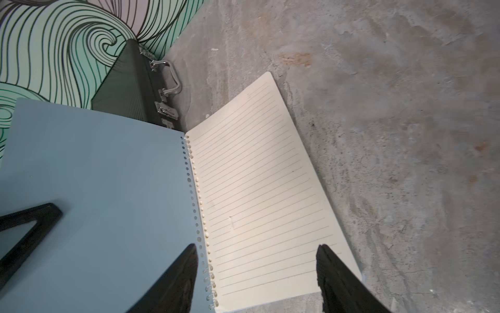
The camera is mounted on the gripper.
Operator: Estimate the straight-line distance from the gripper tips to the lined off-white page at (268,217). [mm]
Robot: That's about 131 mm.
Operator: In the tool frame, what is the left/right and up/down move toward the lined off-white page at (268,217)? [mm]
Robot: You'd move 17 mm right and 78 mm down.
